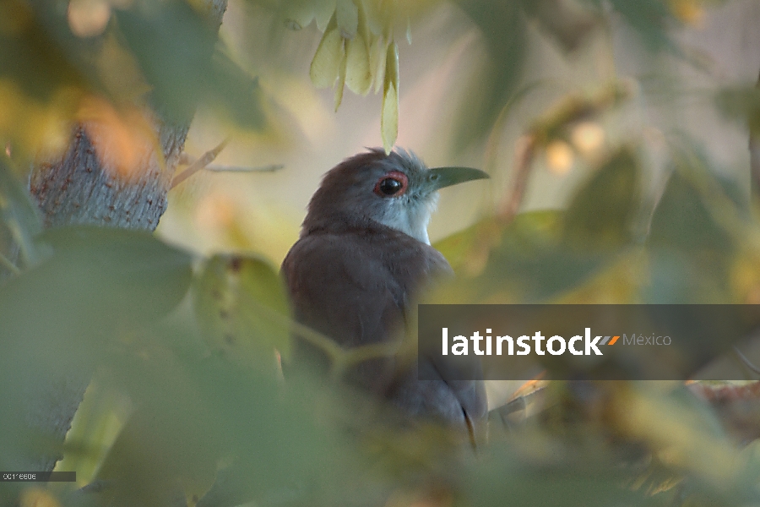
the green leaf at 687,248 - width:
1.1 inches.
